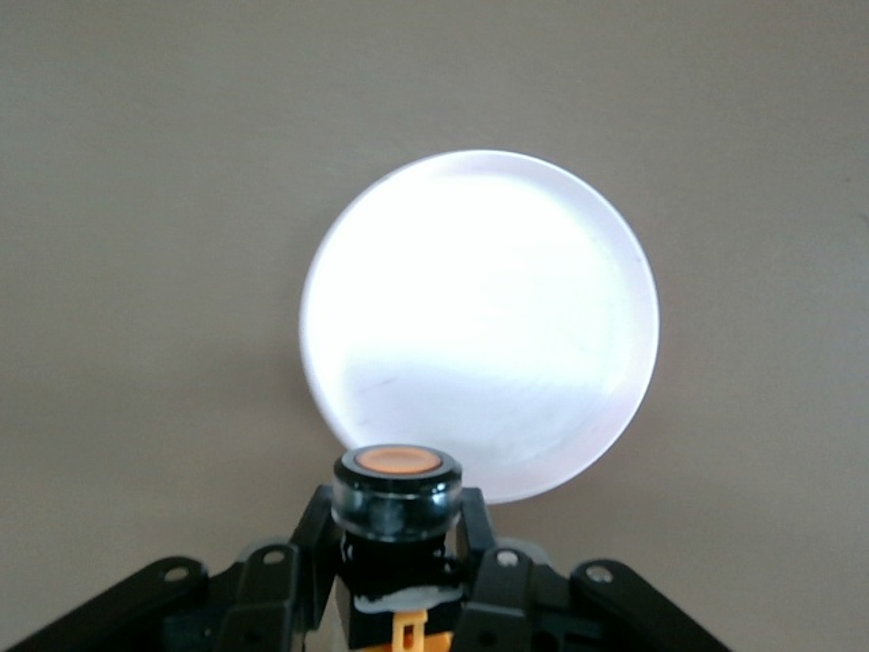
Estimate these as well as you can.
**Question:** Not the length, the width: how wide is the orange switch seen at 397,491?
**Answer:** I'd say 3.0 centimetres.

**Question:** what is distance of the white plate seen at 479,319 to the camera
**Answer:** 29.1 centimetres or so.

